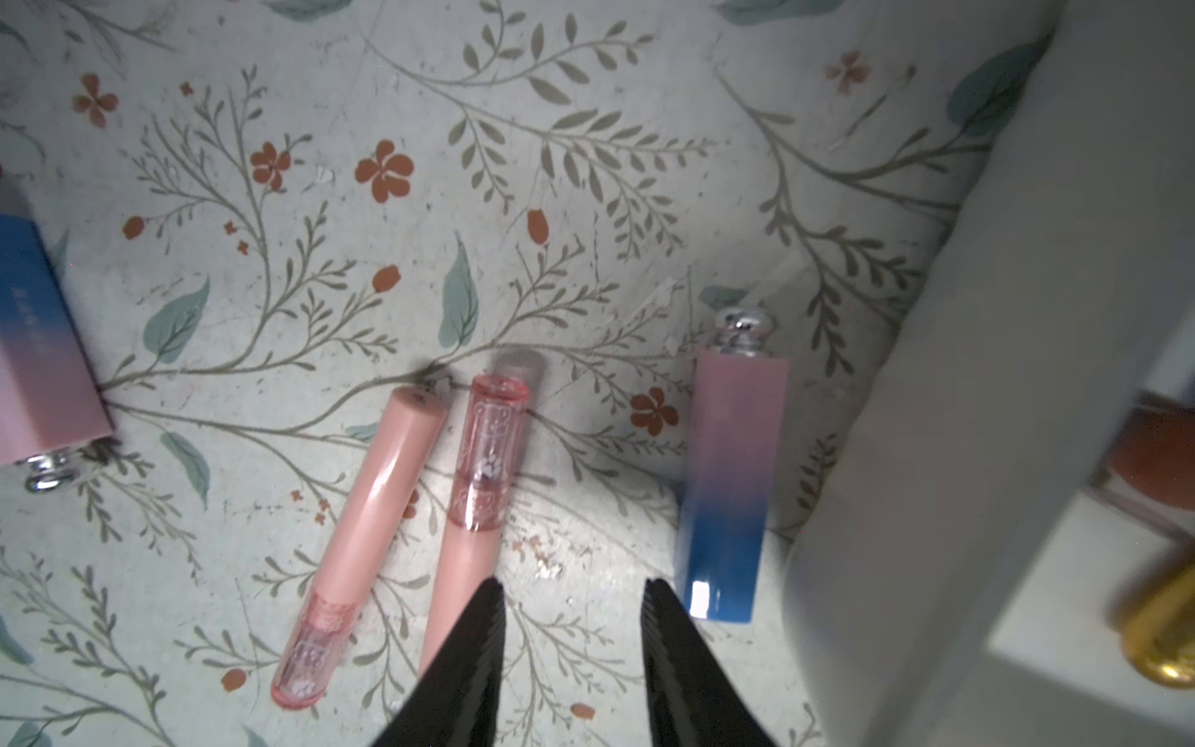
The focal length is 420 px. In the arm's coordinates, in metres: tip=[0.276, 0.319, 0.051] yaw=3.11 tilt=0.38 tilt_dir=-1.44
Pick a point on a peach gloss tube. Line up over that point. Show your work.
Peach gloss tube: at (412, 416)
Where the gripper would land: (590, 520)
Error right in the picture ≈ -0.050 m
Error up in the picture ≈ 0.035 m
Picture right, in the arm's axes = (cos(yaw), sin(yaw)) = (cos(3.11), sin(3.11)) = (-1.000, 0.032)
Picture up, in the arm's axes = (-sin(yaw), cos(yaw)) = (-0.032, -1.000)
Move = error right × picture right + error up × picture up = -0.050 × (-1.000, 0.032) + 0.035 × (-0.032, -1.000) = (0.049, -0.037) m
Goal = tip + move = (0.276, 0.319) + (0.049, -0.037) = (0.325, 0.282) m
Length of the move = √(0.049² + (-0.037)²) = 0.061 m
Lined up before the move (within 0.02 m)? 0.061 ≥ 0.02, so no
